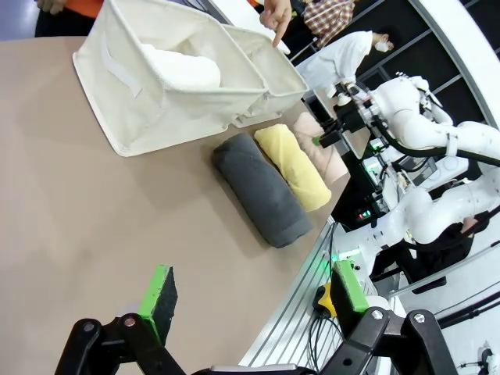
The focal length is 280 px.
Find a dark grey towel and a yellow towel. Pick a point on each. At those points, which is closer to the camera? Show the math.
Dark grey towel: at (269, 203), depth ≈ 46.7 cm
Yellow towel: at (276, 140), depth ≈ 62.2 cm
Comparison: 46.7 < 62.2
Closer: dark grey towel
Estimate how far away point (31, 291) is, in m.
0.208
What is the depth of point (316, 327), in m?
0.725
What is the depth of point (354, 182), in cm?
200.9
